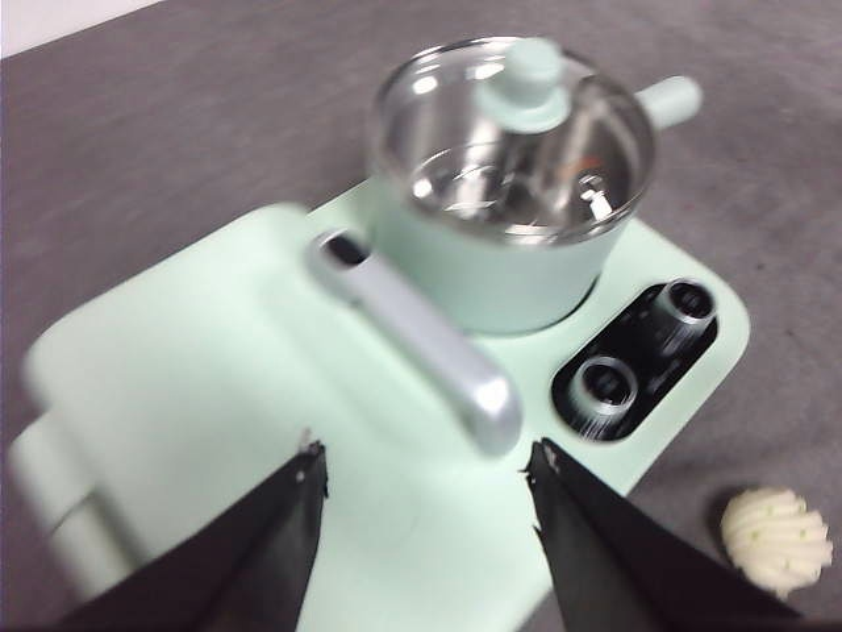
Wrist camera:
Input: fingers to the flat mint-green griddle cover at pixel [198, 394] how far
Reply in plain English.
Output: Measured from the fingertips, the flat mint-green griddle cover at pixel [198, 394] is 19.9 cm away.
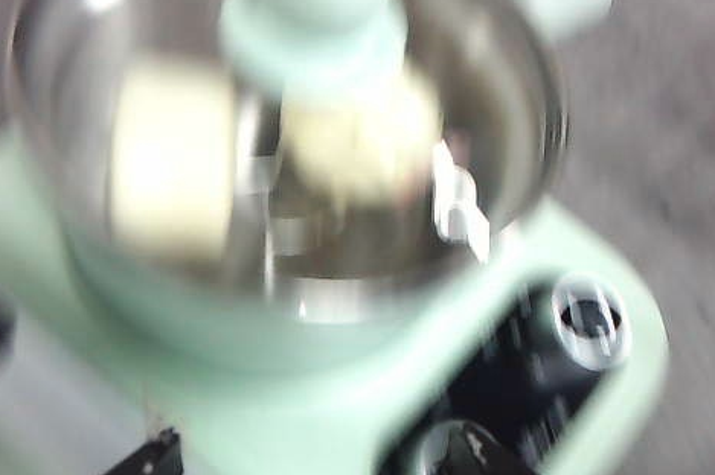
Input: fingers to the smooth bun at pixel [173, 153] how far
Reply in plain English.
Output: Measured from the fingertips, the smooth bun at pixel [173, 153] is 12.0 cm away.
